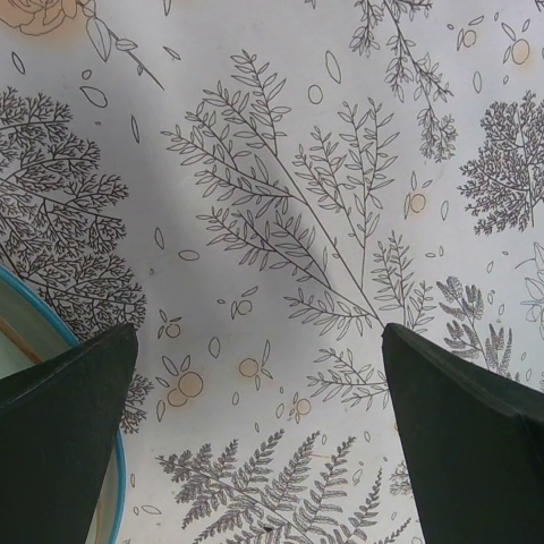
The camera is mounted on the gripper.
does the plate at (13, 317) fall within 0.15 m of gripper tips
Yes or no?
yes
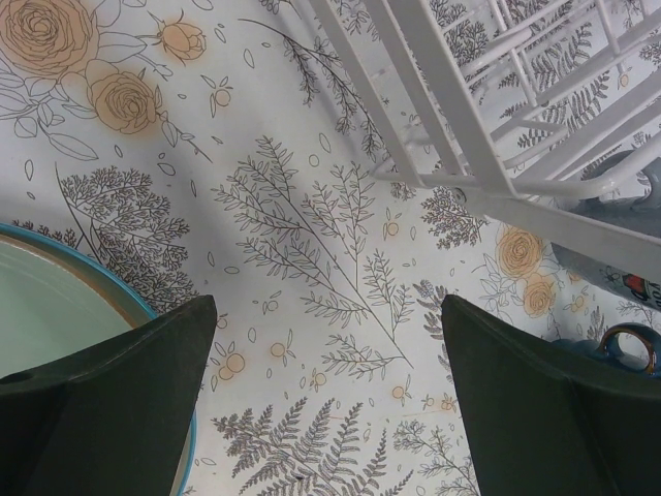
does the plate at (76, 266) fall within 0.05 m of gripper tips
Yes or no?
no
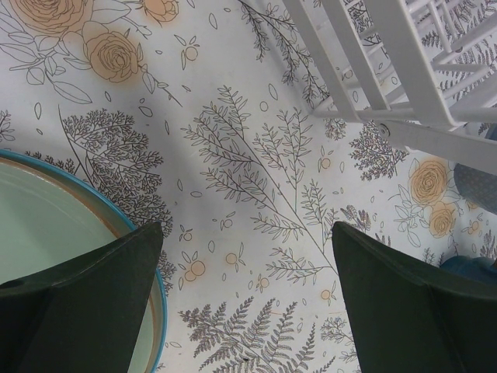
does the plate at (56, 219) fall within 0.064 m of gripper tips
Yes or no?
no
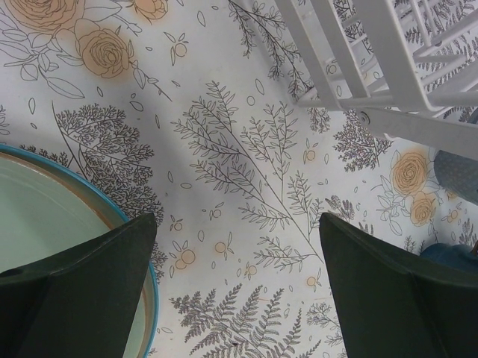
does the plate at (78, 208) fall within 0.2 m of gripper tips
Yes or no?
yes
